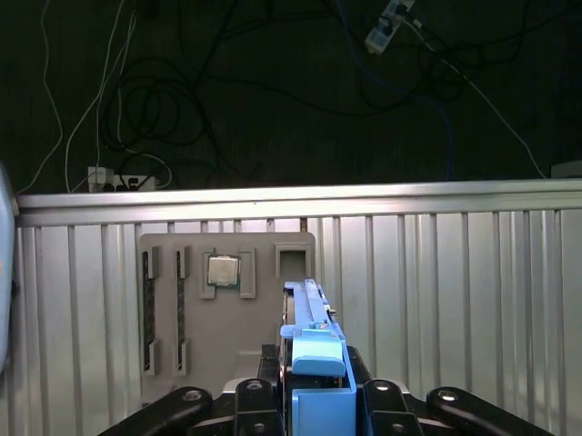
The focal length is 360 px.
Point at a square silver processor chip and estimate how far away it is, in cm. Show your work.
Position in the image: (223, 267)
Edges: (208, 270), (238, 272)
Size in the image = √((238 - 208)² + (272 - 270)²) = 30 px
Physical size ≈ 3.4 cm
Depth = focal length × physical size / size in the image = 360 × 3.4 / 30 = 40.8 cm
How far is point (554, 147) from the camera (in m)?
1.30
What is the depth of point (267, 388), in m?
0.11
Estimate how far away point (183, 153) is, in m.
1.26
